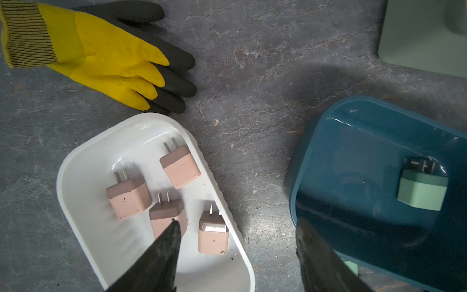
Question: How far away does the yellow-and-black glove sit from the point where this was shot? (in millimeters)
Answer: Its depth is about 206 mm.

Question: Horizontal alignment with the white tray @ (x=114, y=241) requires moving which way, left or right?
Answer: My answer: left.

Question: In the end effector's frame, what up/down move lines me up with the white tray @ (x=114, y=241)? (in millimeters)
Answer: The gripper's vertical error to the white tray @ (x=114, y=241), expressed in its own frame, is 116 mm down.

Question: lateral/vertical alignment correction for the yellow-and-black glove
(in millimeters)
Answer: Slide 194 mm to the left and 103 mm up.

